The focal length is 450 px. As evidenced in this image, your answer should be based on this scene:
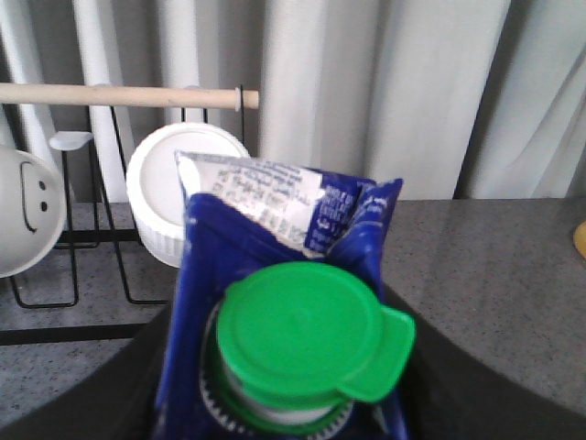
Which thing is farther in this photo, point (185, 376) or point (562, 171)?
point (562, 171)

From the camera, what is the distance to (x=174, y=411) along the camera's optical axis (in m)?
0.075

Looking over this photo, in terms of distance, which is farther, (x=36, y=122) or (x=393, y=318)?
(x=36, y=122)

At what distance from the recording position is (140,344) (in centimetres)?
8.3

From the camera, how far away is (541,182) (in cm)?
55.8

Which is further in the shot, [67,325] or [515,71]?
[515,71]

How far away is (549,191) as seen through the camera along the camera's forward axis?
565 mm

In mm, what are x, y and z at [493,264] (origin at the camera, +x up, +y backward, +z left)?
(-65, -454, -200)

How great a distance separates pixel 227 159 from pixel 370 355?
0.162 ft

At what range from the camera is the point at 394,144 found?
0.533 metres

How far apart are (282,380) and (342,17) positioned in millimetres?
410

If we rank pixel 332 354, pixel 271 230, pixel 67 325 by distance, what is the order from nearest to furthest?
pixel 332 354 < pixel 271 230 < pixel 67 325

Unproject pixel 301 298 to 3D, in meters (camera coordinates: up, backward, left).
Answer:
(-0.018, -0.080, -0.001)

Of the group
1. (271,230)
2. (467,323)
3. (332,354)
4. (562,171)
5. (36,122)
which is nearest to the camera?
(332,354)

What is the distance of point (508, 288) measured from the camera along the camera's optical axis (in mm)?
422

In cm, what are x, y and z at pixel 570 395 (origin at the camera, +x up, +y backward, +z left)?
(-13.9, -32.1, -19.7)

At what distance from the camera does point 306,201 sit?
0.315ft

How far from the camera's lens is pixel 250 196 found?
0.094 metres

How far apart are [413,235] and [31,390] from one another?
14.75 inches

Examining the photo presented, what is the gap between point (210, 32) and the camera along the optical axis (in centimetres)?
42.2

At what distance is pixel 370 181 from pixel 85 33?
395 millimetres

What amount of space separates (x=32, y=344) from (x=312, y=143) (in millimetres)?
320

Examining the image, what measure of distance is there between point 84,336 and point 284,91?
0.961 ft
